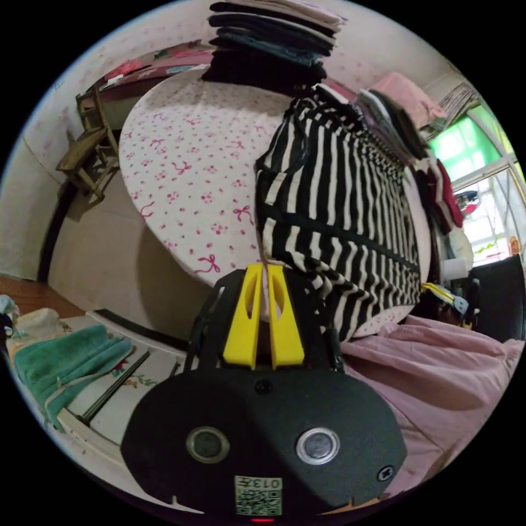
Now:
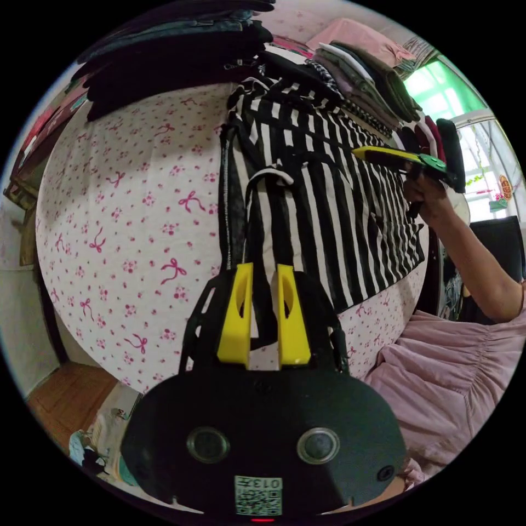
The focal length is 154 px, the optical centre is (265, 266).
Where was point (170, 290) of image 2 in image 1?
[228, 151]
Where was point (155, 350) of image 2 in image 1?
[191, 175]
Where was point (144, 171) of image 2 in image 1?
[237, 111]
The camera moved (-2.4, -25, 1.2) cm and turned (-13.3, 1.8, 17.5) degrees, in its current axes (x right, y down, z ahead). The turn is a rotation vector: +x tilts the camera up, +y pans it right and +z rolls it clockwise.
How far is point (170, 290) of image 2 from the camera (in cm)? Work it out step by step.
Same point in image 1: (228, 151)
Lens distortion: too large to triangulate
Depth ≈ 16.2 cm
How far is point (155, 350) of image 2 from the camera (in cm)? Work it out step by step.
Same point in image 1: (191, 175)
Lens distortion: too large to triangulate
Depth ≈ 15.2 cm
